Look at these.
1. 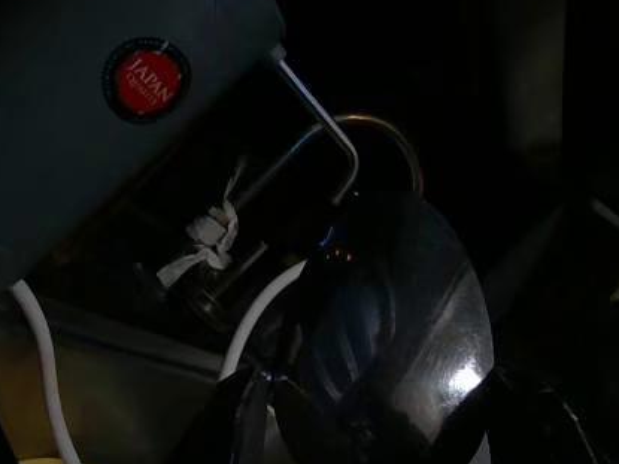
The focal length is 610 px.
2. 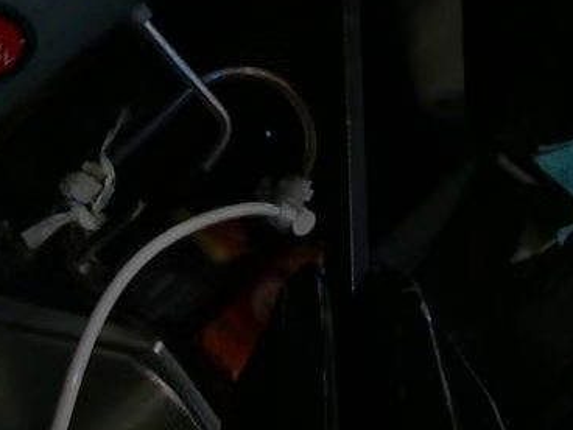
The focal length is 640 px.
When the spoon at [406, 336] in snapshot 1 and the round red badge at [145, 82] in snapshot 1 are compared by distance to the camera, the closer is the spoon.
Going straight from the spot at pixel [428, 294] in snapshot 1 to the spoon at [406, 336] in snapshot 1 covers 1 centimetre.
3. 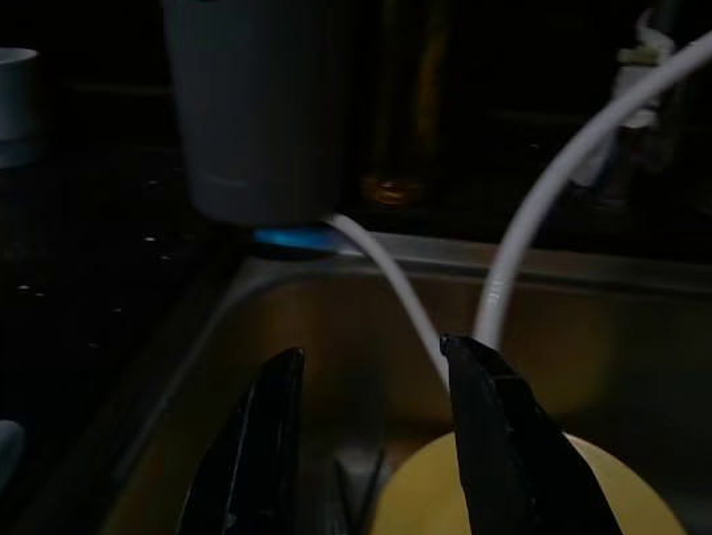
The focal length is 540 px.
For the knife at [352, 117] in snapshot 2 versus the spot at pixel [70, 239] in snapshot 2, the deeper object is the spot at pixel [70, 239] in snapshot 2.
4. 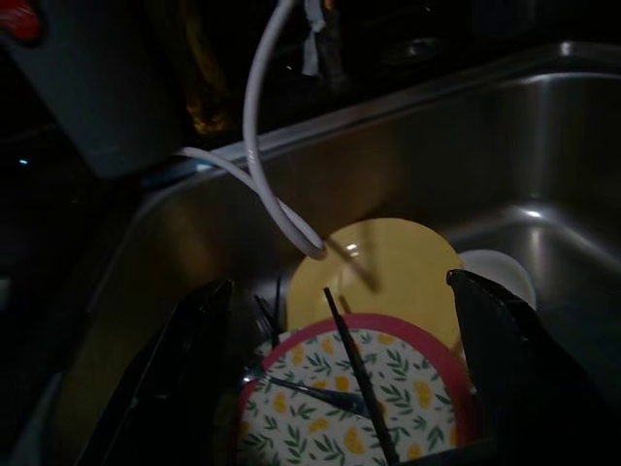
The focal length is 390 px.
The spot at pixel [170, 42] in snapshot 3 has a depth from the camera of 32 centimetres.
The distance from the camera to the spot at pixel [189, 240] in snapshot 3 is 34 centimetres.
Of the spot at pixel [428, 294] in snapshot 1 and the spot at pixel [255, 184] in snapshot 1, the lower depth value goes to the spot at pixel [428, 294] in snapshot 1.
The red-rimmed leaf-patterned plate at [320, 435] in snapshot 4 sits 33 centimetres from the camera.
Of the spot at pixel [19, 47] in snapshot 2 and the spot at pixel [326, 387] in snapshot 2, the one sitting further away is the spot at pixel [19, 47] in snapshot 2.
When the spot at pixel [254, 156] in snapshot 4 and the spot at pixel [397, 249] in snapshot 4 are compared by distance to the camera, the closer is the spot at pixel [254, 156] in snapshot 4.
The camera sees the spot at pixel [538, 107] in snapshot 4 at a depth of 42 centimetres.
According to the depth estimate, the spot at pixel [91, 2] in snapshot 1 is 30 centimetres from the camera.
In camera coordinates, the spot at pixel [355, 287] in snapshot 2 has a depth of 10 centimetres.
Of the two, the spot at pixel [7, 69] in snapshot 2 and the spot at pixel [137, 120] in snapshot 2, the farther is the spot at pixel [137, 120] in snapshot 2.
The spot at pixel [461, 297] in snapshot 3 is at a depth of 38 centimetres.
